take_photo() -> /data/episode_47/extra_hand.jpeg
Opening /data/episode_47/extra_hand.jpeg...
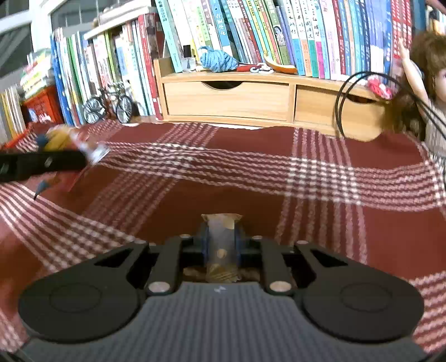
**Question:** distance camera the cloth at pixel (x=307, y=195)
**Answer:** approx. 19.8cm

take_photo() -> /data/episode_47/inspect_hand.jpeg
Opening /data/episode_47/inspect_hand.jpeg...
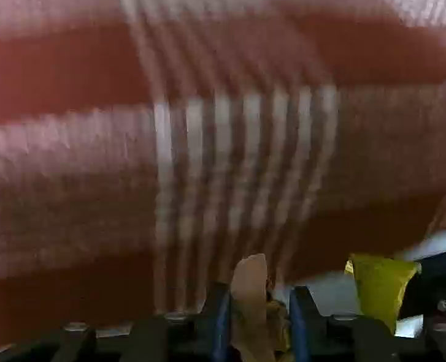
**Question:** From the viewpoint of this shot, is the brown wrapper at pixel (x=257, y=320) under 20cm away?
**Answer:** yes

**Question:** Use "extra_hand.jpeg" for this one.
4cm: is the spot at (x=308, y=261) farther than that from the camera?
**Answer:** yes

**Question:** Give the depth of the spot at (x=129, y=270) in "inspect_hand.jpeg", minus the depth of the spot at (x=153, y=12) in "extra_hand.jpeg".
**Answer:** -6.6cm

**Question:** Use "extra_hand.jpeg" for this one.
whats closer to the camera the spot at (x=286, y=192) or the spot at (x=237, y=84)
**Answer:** the spot at (x=286, y=192)

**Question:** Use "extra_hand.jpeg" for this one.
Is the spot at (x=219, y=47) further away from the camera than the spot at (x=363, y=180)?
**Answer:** yes

